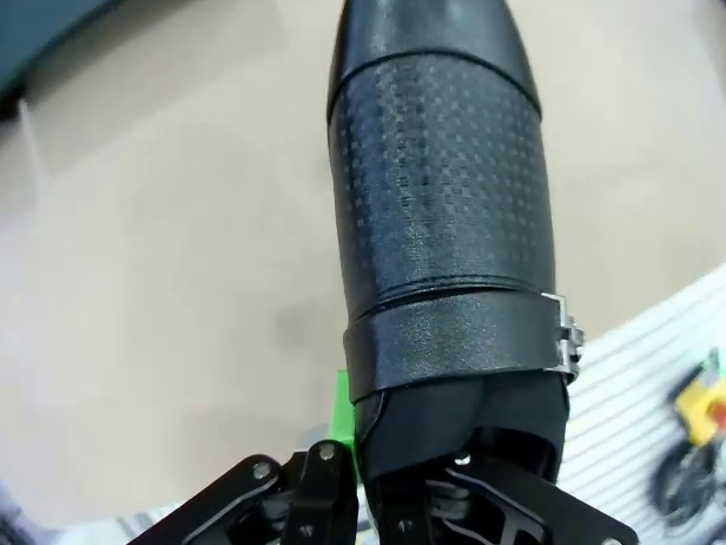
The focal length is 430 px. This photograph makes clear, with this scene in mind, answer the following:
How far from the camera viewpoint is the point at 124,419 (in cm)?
30.5

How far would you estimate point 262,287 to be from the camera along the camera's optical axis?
0.29 m

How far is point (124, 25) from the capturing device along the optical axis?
24.9cm

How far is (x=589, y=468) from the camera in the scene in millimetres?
475

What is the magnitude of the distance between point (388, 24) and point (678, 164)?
0.983ft

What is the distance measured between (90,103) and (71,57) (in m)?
0.05

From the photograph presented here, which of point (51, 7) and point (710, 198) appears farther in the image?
point (710, 198)

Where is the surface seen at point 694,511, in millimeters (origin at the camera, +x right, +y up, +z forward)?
(538, -383, 458)

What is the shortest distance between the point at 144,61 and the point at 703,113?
0.45 metres

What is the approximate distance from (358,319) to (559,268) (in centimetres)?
22.9

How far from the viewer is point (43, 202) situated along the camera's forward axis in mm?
272

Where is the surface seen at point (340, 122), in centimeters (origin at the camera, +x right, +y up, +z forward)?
(-0.7, 4.6, 12.6)

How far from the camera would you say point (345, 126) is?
12.3 centimetres

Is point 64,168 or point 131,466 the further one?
point 131,466

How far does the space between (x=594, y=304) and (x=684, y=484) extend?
1.481 ft

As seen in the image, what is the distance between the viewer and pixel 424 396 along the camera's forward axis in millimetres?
98

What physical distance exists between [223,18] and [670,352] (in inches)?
23.72

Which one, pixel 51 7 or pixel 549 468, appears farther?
pixel 51 7

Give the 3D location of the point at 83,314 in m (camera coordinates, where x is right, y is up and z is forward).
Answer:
(-0.223, -0.033, 0.289)

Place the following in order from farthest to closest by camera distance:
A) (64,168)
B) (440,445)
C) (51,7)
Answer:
(64,168), (51,7), (440,445)

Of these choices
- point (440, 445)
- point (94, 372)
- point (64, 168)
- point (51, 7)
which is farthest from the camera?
point (94, 372)

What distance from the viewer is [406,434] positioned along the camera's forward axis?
9.7cm

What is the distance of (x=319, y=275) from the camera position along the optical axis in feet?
0.94
